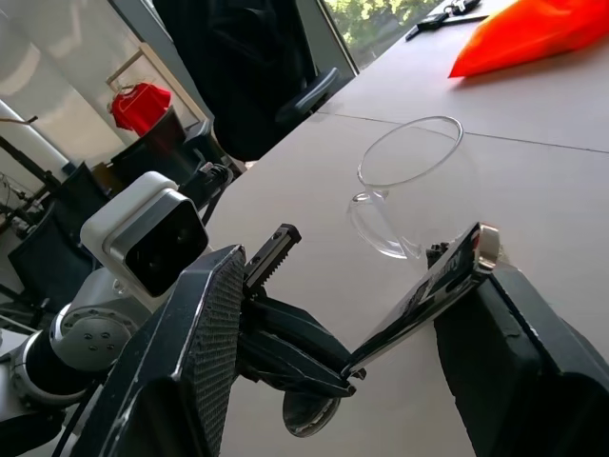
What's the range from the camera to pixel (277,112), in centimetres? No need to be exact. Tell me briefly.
Measured from the camera, pixel (277,112) is 89 centimetres away.

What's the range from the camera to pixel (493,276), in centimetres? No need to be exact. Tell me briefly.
Measured from the camera, pixel (493,276) is 7 centimetres away.

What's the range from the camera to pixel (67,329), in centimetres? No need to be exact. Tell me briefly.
Measured from the camera, pixel (67,329) is 24 centimetres away.

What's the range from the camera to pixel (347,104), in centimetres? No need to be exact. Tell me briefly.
Measured from the camera, pixel (347,104) is 71 centimetres away.

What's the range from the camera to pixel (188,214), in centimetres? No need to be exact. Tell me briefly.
Measured from the camera, pixel (188,214) is 18 centimetres away.

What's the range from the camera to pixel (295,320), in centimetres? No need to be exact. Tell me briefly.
Measured from the camera, pixel (295,320) is 15 centimetres away.

